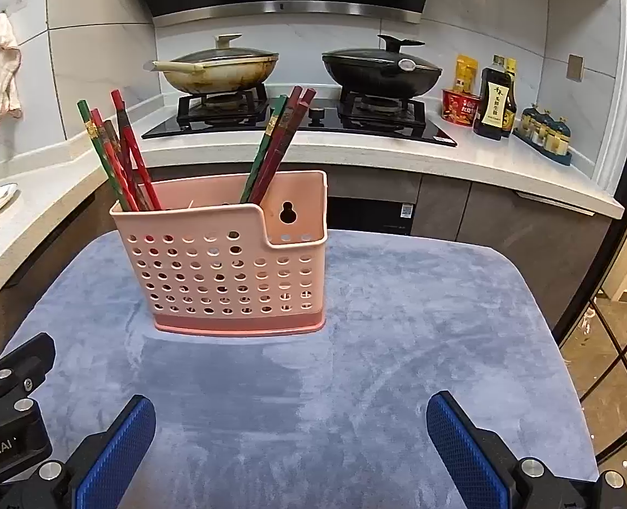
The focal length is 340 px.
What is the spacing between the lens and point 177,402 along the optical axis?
10.30 inches

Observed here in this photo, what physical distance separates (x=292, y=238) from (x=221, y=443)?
0.648ft

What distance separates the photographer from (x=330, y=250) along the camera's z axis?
1.478 feet

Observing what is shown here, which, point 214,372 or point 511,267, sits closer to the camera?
point 214,372

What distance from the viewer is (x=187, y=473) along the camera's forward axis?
20.8 cm

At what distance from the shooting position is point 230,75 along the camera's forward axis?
73.3 centimetres

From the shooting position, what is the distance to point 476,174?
663 millimetres

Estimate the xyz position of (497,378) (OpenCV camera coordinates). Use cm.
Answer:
(18.7, 11.6, 28.6)

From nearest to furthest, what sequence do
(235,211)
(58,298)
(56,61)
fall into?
1. (235,211)
2. (58,298)
3. (56,61)

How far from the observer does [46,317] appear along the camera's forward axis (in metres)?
0.34

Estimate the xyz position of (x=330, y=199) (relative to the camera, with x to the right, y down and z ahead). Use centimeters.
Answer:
(3.9, -12.0, 73.6)

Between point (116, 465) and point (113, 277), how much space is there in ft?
1.31

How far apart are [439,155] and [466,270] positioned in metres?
0.34

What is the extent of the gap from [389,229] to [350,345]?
0.50m

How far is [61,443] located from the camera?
208 millimetres

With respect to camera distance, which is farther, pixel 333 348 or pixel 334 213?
pixel 334 213

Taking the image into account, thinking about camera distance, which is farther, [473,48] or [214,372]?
[473,48]

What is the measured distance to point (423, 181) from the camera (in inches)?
27.49

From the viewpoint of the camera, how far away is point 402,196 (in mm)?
723

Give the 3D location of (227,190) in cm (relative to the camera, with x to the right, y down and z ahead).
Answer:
(-7.9, -6.1, 30.6)

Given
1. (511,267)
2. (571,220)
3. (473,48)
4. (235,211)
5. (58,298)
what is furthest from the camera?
(473,48)

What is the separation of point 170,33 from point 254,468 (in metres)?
1.33

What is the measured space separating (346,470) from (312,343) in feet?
0.43
